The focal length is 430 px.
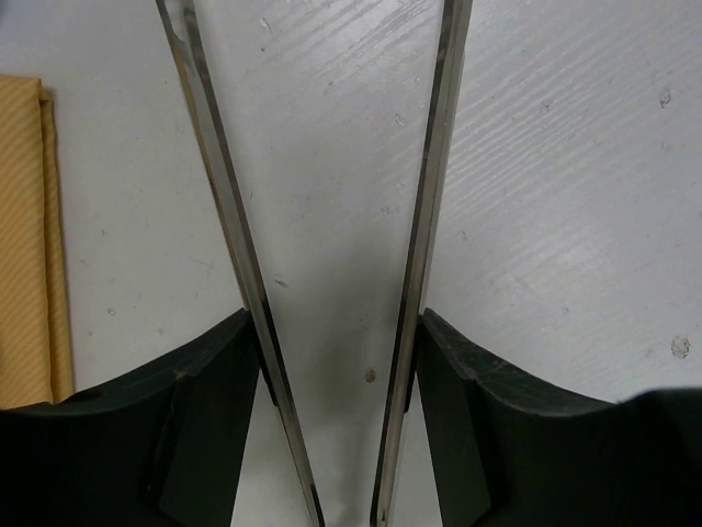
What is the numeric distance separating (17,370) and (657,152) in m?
0.232

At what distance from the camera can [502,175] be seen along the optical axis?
13.5cm

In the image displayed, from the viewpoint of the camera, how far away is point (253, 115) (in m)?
0.135

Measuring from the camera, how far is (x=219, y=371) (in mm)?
103

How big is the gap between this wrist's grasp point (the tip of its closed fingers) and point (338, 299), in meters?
0.006

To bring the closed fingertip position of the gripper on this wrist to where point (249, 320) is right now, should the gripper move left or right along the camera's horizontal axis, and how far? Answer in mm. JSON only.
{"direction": "left", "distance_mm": 26}

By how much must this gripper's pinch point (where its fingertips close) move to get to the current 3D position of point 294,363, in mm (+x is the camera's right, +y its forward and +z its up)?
(-16, 8, -18)

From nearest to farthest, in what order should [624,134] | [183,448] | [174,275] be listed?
[183,448] < [624,134] < [174,275]

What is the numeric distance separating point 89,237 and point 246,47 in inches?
3.34

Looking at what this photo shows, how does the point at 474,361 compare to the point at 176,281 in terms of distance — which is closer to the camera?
the point at 474,361

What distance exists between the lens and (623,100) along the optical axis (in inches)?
4.98

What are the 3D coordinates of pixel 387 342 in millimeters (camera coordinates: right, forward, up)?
(12, 153, -26)

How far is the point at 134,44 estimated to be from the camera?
13.1 cm

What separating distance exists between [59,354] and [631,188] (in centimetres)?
20.7

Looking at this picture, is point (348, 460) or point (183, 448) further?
point (348, 460)

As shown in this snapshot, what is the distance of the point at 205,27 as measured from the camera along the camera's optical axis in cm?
12.9

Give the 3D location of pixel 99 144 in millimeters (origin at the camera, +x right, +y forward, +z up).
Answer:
(-84, 140, 41)

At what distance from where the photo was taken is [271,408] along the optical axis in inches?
6.44

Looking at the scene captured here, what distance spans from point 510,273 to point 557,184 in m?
0.032

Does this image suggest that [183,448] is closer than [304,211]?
Yes

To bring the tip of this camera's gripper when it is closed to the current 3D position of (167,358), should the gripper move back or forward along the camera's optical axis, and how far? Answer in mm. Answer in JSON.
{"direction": "back", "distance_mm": 52}

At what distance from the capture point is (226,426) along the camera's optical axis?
0.108 m

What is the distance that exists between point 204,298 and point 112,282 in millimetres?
34

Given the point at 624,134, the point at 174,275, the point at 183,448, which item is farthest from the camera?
the point at 174,275

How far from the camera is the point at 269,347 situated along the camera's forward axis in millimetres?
157

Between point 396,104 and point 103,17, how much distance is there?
0.094m

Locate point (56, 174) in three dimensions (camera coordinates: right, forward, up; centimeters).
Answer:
(-10.1, 14.4, 3.2)
